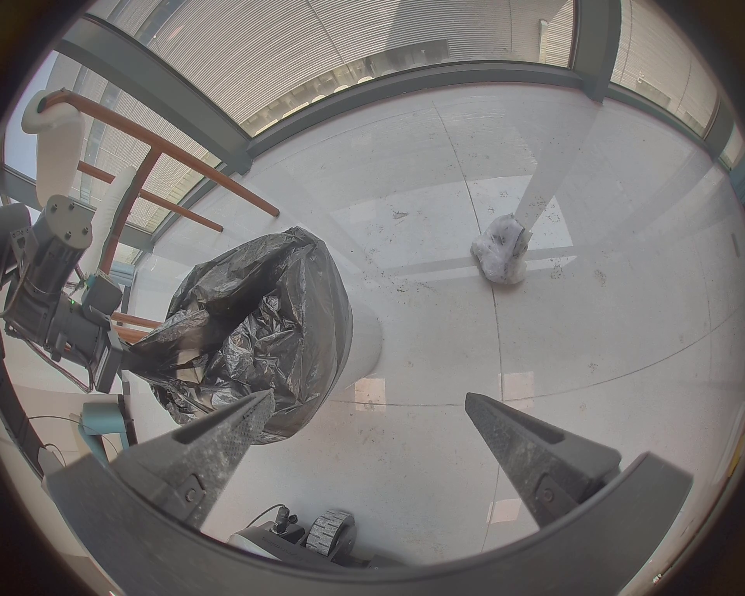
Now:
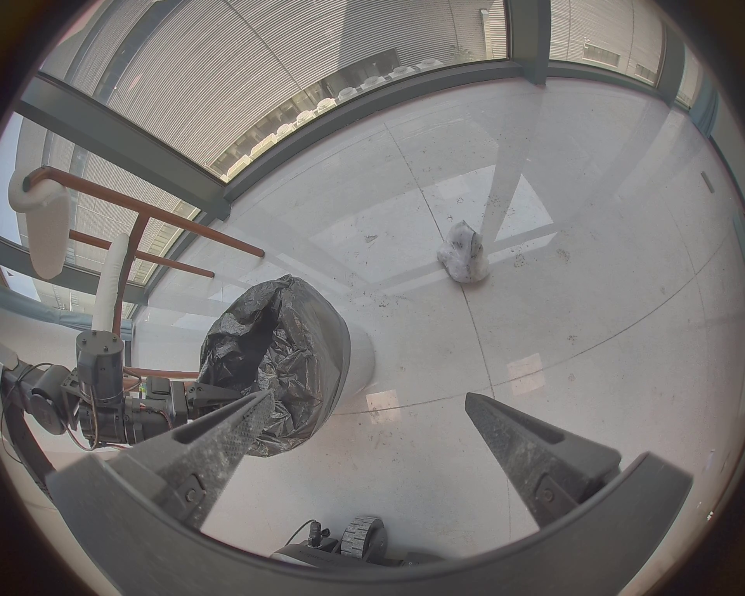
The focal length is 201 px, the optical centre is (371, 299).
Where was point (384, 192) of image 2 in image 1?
[422, 169]
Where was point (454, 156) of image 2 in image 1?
[504, 148]
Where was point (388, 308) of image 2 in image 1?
[406, 295]
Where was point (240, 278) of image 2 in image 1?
[249, 237]
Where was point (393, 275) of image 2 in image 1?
[418, 259]
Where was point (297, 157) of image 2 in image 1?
[331, 120]
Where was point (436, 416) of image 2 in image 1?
[436, 422]
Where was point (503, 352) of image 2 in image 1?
[522, 367]
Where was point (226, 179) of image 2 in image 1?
[252, 134]
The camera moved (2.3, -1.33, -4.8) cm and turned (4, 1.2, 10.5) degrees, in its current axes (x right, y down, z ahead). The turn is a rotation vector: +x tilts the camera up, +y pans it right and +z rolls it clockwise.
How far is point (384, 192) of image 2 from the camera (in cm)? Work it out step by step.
Same point in image 1: (422, 169)
Lens distortion: too large to triangulate
Depth by eye ~ 48.5 cm
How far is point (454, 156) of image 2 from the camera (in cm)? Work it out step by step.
Same point in image 1: (504, 148)
Lens distortion: too large to triangulate
Depth by eye ~ 43.3 cm
